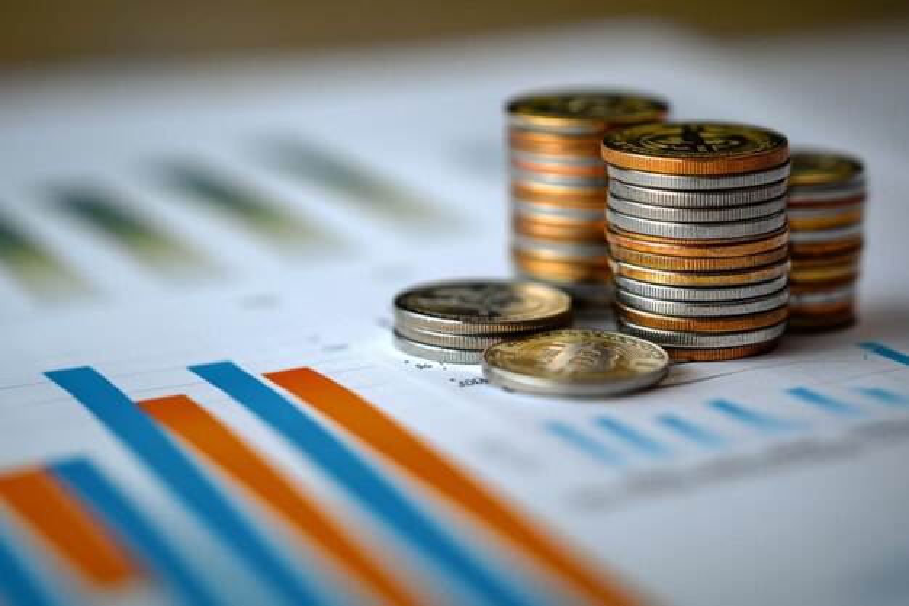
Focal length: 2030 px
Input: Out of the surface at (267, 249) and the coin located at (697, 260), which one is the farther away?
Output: The surface at (267, 249) is deeper.
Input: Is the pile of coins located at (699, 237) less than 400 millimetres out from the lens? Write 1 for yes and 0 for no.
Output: 1
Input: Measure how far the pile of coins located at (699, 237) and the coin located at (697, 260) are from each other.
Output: 3 millimetres or so.
